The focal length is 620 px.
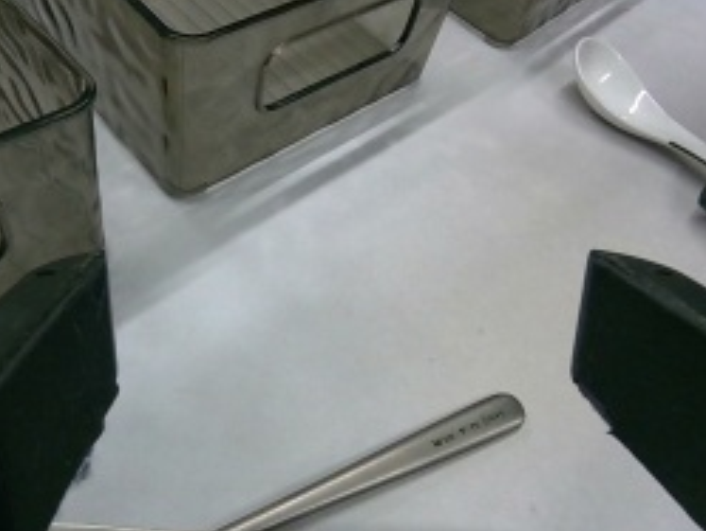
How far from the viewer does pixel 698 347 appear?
78 mm

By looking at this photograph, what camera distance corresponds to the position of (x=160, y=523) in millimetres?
172

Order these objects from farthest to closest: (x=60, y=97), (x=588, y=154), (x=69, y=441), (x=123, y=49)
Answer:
(x=588, y=154)
(x=123, y=49)
(x=60, y=97)
(x=69, y=441)

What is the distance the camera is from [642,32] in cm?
38.7

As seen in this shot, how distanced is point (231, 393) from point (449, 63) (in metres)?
0.213

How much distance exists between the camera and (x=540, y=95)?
1.073 feet

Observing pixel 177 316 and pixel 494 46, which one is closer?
pixel 177 316

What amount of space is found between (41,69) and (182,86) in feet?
0.138

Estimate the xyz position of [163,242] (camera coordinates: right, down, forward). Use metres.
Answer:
(-0.071, -0.008, 0.223)

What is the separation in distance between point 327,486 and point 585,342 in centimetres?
11.5

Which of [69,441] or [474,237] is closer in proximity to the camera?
[69,441]

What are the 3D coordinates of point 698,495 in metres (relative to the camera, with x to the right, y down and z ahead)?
(0.042, 0.028, 0.080)

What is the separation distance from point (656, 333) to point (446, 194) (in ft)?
0.628

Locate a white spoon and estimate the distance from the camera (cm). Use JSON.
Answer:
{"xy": [622, 100], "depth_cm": 33.9}

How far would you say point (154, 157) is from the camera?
22.7cm

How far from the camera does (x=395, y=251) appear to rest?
0.809 ft

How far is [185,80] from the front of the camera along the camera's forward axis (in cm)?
18.7

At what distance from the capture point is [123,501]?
0.567ft
